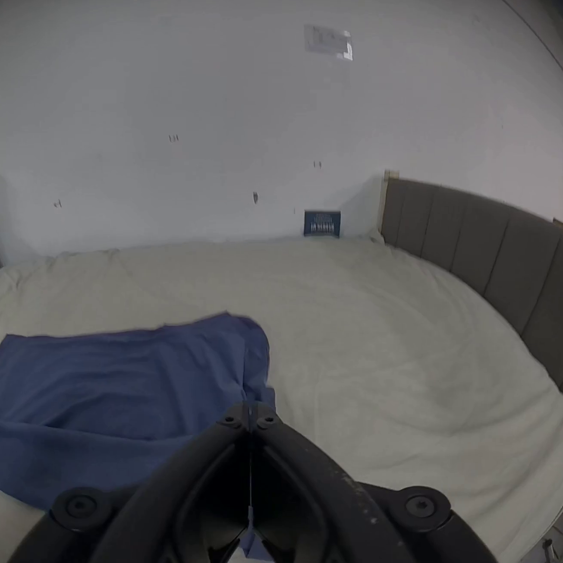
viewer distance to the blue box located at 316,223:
108.4 centimeters.
